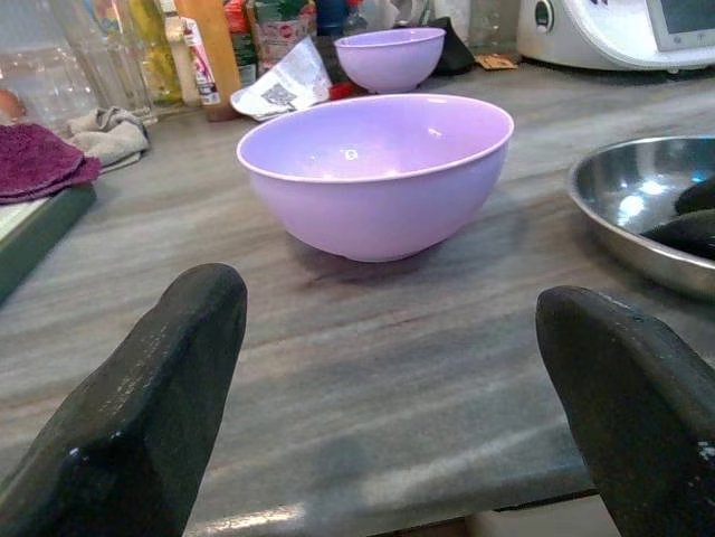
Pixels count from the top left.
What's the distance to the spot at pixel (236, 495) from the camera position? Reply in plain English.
It's about 14.2 cm away.

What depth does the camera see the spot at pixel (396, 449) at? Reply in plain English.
Estimated at 15.0 cm.

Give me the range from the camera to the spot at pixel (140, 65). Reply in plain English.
Roughly 60.5 cm from the viewpoint.

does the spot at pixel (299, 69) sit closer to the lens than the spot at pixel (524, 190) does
No.

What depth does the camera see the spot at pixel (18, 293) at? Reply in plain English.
Approximately 26.0 cm.

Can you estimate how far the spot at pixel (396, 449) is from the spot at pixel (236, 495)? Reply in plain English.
Around 5.3 cm.

